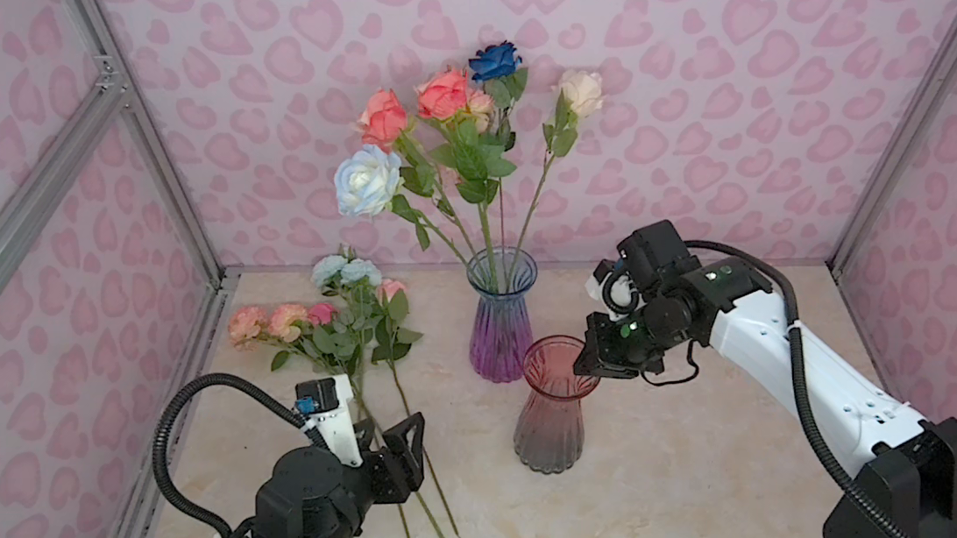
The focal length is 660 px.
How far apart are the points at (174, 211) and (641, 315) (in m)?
0.827
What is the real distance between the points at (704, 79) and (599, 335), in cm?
49.0
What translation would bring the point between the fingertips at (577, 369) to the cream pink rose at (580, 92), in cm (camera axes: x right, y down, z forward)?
0.7, -36.5, 1.7
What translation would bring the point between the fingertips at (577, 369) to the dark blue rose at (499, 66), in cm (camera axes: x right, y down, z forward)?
-10.1, -40.1, 1.9
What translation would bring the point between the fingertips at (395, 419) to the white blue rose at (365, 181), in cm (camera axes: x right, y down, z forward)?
-2.6, -26.1, -3.9
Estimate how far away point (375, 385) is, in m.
1.073
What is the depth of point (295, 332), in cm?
109.6
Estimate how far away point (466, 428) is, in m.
1.019
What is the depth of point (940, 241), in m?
1.008
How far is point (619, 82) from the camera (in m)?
0.995
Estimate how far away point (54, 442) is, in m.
0.846
